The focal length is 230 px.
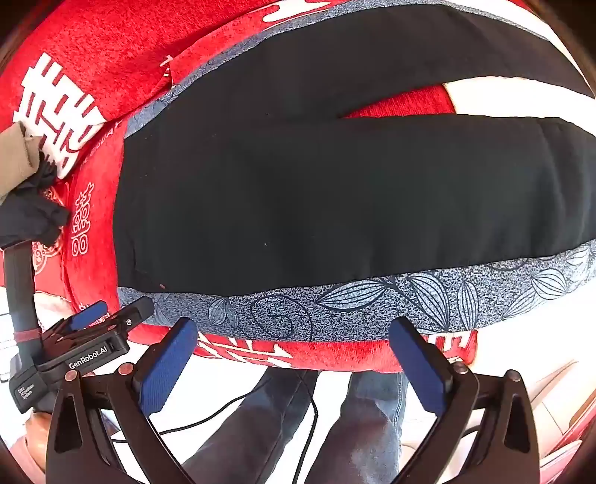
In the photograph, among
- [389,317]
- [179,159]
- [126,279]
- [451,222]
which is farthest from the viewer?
[126,279]

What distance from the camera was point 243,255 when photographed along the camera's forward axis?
18.8 cm

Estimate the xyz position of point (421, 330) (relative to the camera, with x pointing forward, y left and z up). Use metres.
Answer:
(0.144, -0.094, -0.056)

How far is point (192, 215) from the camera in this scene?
0.214 meters

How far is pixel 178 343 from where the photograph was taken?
0.304 feet

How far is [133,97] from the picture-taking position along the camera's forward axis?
302 mm

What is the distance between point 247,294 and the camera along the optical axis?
0.187 meters

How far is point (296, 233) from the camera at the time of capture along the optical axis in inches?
6.56

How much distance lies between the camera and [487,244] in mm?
115

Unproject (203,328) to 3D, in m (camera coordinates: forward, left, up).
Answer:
(0.228, 0.099, -0.082)

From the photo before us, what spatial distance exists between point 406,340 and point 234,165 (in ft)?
0.624

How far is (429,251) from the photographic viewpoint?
0.432 feet

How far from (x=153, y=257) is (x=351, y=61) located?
0.986 feet

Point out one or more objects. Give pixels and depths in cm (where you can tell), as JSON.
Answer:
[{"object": "beige cloth", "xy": [19, 156]}, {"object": "pants", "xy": [335, 200], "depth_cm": 15.2}]

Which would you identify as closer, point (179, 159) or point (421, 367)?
point (421, 367)

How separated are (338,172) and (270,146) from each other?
0.212 feet

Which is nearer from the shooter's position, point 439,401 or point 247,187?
point 439,401

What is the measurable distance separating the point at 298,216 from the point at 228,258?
75mm
